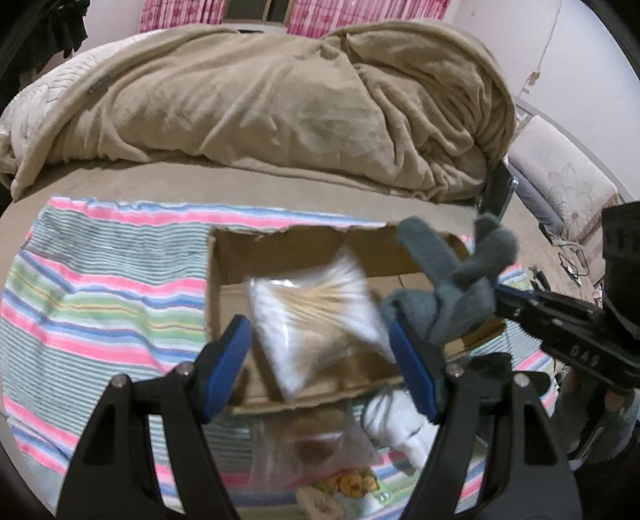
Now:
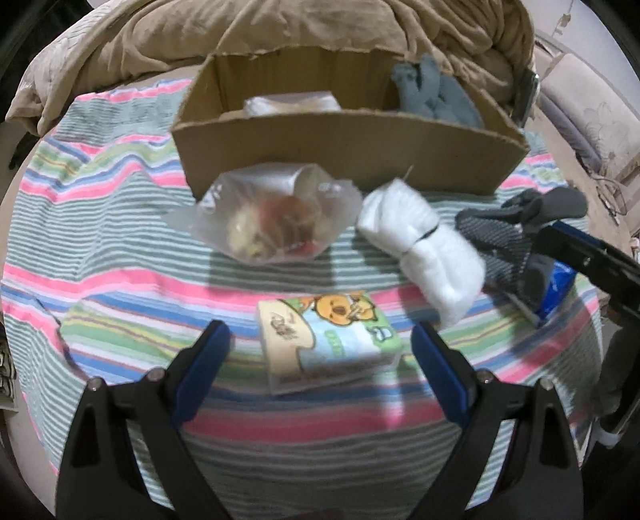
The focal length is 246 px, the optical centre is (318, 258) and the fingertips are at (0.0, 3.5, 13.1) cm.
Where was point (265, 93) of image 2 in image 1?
[268, 269]
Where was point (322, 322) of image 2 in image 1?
[346, 498]
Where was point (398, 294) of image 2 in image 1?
[389, 456]
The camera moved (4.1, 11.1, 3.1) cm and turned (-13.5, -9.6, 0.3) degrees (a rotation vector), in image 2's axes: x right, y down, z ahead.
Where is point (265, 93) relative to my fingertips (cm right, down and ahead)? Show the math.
Match in image 1: (268, 269)
Lens distortion: too large to triangulate
Estimated depth ≈ 18.5 cm
Right of the camera ≈ -4.8 cm
Down from the camera ≈ -15.1 cm
Offset = (right, down, depth) − fingertips = (-4.8, -15.1, 18.5) − (0.0, 3.5, 13.1) = (-4.8, -18.6, 5.4) cm
Between the fingers? no
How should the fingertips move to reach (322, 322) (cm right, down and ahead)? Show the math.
Match in image 1: (346, 498)
Lens distortion: too large to triangulate
Estimated depth ≈ 11.1 cm
Right of the camera = (x − centre x) × depth ÷ focal length = (322 − 318) × 11.1 ÷ 246 = 0.2 cm
Down from the camera = (y − centre y) × depth ÷ focal length = (322 − 258) × 11.1 ÷ 246 = 2.9 cm
Offset = (right, down, depth) − fingertips = (0.2, 2.9, 11.1) − (0.0, 3.5, 13.1) = (0.2, -0.6, -2.0) cm
Between the fingers? maybe
